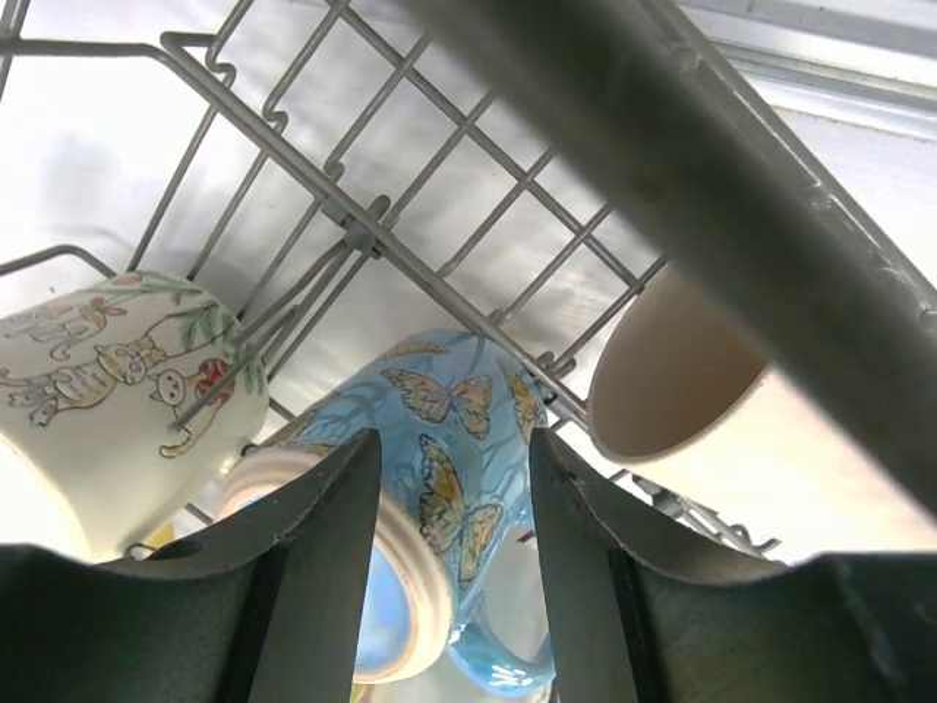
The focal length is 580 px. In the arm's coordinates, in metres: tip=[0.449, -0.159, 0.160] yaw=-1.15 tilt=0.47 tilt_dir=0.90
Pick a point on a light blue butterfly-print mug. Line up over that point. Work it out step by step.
Light blue butterfly-print mug: pixel (454, 406)
Spot straight below the gripper: (524, 276)
Offset right in the picture ~ -0.012 m
Offset up in the picture ~ -0.021 m
Picture right, in the arm's axes = (cos(yaw), sin(yaw)) = (cos(-1.15), sin(-1.15)) = (0.408, -0.913)
Picture up, in the arm's axes = (-sin(yaw), cos(yaw)) = (0.913, 0.408)
Move = offset right * picture right + offset up * picture up = -0.012 * (0.408, -0.913) + (-0.021) * (0.913, 0.408) = (-0.024, 0.002) m
New position = tip + move = (0.449, -0.159) + (-0.024, 0.002) = (0.425, -0.157) m
Distance to move = sqrt((-0.024)**2 + 0.002**2) = 0.024 m
Lined up already (within 0.02 m)? 0.024 >= 0.02, so no
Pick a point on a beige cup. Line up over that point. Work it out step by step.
Beige cup: pixel (782, 482)
Spot straight below the gripper: (524, 276)
Offset right in the picture ~ 0.087 m
Offset up in the picture ~ -0.015 m
Picture right, in the arm's axes = (cos(yaw), sin(yaw)) = (cos(-1.15), sin(-1.15)) = (0.408, -0.913)
Picture up, in the arm's axes = (-sin(yaw), cos(yaw)) = (0.913, 0.408)
Move = offset right * picture right + offset up * picture up = 0.087 * (0.408, -0.913) + (-0.015) * (0.913, 0.408) = (0.022, -0.086) m
New position = tip + move = (0.449, -0.159) + (0.022, -0.086) = (0.471, -0.245) m
Distance to move = sqrt(0.022**2 + (-0.086)**2) = 0.089 m
Lined up already (within 0.02 m)? 0.089 >= 0.02, so no
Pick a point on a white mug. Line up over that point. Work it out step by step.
White mug: pixel (106, 362)
Spot straight below the gripper: (524, 276)
Offset right in the picture ~ -0.143 m
Offset up in the picture ~ -0.014 m
Picture right, in the arm's axes = (cos(yaw), sin(yaw)) = (cos(-1.15), sin(-1.15)) = (0.408, -0.913)
Picture up, in the arm's axes = (-sin(yaw), cos(yaw)) = (0.913, 0.408)
Move = offset right * picture right + offset up * picture up = -0.143 * (0.408, -0.913) + (-0.014) * (0.913, 0.408) = (-0.071, 0.125) m
New position = tip + move = (0.449, -0.159) + (-0.071, 0.125) = (0.378, -0.034) m
Distance to move = sqrt((-0.071)**2 + 0.125**2) = 0.144 m
Lined up already (within 0.02 m)? 0.144 >= 0.02, so no
